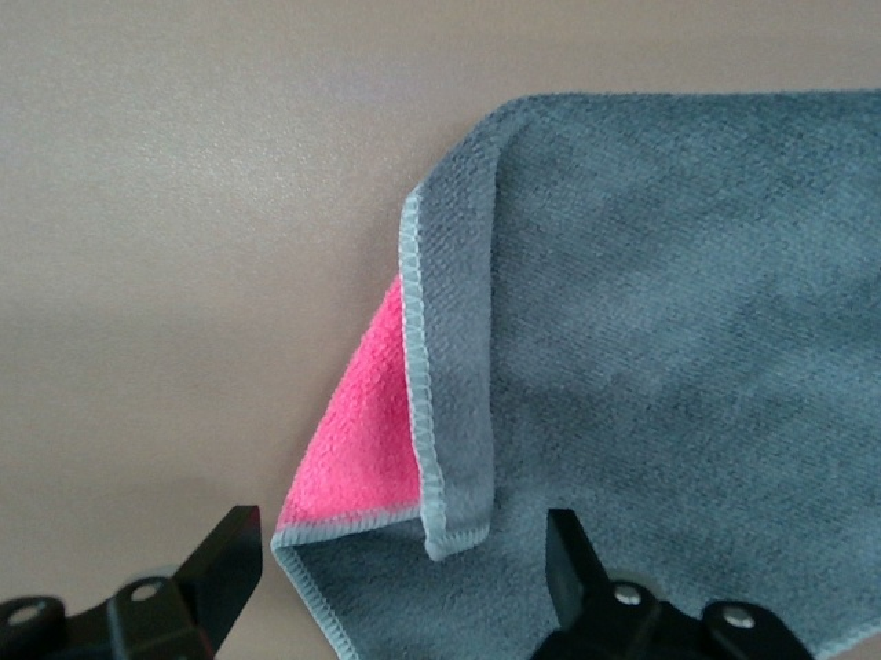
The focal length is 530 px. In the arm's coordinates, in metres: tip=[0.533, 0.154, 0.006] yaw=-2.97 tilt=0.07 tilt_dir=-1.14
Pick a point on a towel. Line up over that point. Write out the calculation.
Towel: at (625, 330)
Where the gripper would land: (409, 523)
Gap right in the image ≈ 0.068 m
Gap up in the image ≈ 0.059 m
Image right, in the arm's axes = (cos(yaw), sin(yaw)) = (cos(-2.97), sin(-2.97)) = (-0.985, -0.171)
Image up, in the arm's axes = (-sin(yaw), cos(yaw)) = (0.171, -0.985)
Move = gap right × image right + gap up × image up = 0.068 × (-0.985, -0.171) + 0.059 × (0.171, -0.985) = (-0.057, -0.070) m
Target = tip + move = (0.533, 0.154) + (-0.057, -0.070) = (0.476, 0.084) m
Distance to move = √((-0.057)² + (-0.070)²) = 0.090 m
Lined up to begin with (within 0.02 m)? 0.090 ≥ 0.02, so no
